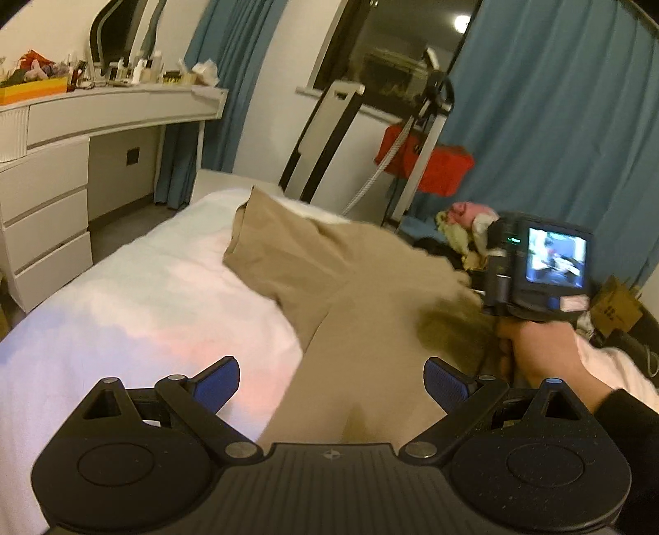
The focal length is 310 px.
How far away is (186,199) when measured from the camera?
5.545 feet

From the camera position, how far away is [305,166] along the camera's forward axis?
110.9cm

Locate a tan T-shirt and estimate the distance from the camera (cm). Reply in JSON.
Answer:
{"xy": [350, 288], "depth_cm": 34.6}

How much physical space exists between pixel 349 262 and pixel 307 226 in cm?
7.8

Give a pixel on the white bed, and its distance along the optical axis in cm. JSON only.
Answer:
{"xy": [144, 296], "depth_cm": 25.6}

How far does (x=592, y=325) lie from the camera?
1.105 m

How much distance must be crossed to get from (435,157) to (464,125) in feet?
1.368

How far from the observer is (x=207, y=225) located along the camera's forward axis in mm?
386

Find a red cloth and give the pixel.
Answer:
(432, 166)

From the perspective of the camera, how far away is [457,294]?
1.328ft

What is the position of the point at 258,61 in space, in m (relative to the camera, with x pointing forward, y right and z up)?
(1.343, -0.423, 1.269)

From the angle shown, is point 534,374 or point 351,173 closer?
point 534,374

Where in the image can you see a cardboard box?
(618, 309)

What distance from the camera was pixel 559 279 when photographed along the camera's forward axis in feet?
0.737

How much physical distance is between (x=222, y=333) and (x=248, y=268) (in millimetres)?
96

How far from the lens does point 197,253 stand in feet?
1.098

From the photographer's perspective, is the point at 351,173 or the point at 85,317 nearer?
the point at 85,317

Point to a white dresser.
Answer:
(61, 164)

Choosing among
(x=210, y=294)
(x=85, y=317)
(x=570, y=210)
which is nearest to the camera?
(x=85, y=317)

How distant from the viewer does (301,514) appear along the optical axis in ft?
0.140

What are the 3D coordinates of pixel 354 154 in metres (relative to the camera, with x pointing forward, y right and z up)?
(1.489, 0.110, 0.686)

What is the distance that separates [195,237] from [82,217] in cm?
82.6
